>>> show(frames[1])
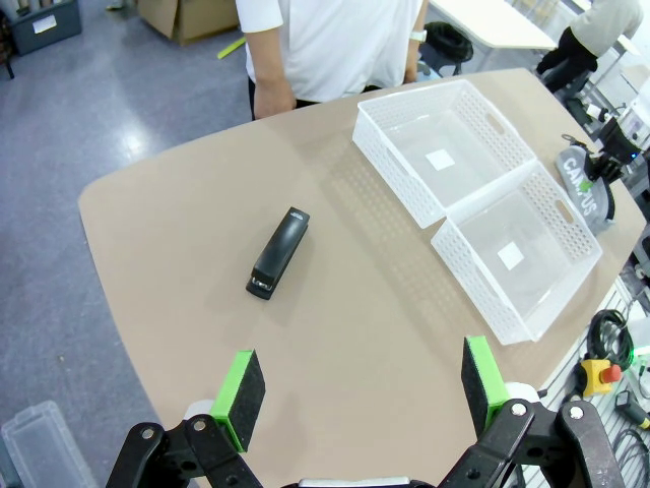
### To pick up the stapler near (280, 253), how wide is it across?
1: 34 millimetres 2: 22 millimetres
1

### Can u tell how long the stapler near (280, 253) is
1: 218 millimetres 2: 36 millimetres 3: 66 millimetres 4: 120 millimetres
4

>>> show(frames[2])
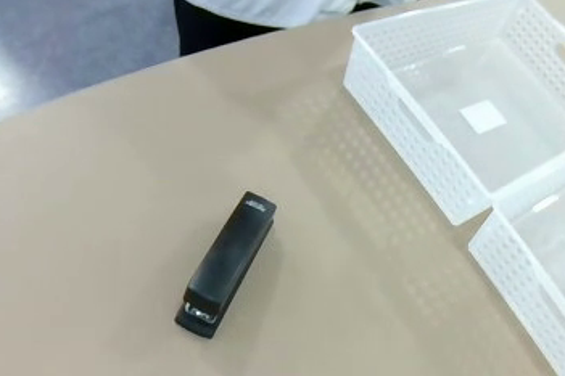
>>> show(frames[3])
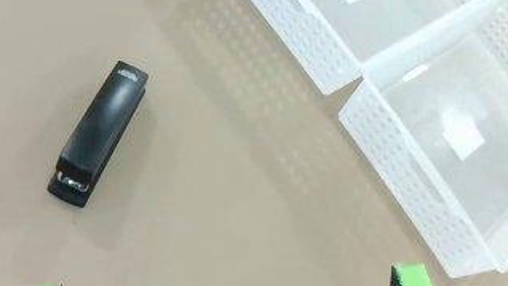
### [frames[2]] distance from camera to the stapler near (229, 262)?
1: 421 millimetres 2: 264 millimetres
1

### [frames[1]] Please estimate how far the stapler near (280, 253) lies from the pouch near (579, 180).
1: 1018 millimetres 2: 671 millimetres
2

